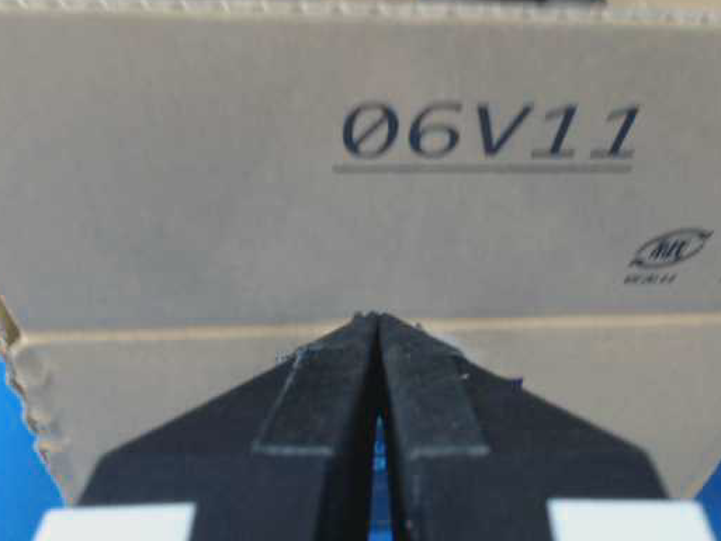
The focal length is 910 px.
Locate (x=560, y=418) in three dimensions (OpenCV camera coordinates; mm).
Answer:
(23, 17, 105)

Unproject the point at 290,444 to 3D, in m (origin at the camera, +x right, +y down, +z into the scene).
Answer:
(-0.008, 0.019, 0.101)

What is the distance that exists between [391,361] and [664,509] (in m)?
0.06

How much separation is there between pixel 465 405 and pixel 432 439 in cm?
1.1

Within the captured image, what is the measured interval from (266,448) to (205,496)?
13 millimetres

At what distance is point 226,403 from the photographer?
115mm

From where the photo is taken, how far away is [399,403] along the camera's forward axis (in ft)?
0.38

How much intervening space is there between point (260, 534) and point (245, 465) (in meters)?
0.01

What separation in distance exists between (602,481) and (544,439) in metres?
0.01

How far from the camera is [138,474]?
93 mm

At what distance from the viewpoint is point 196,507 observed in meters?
0.09

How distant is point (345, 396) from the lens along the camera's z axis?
113mm

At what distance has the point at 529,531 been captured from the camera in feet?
0.26

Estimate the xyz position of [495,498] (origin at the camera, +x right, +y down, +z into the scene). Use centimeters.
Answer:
(1.3, 2.2, 8.5)

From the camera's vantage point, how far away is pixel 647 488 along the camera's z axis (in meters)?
0.09

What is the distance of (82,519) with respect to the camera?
8.2 cm

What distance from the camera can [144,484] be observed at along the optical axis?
0.296 feet
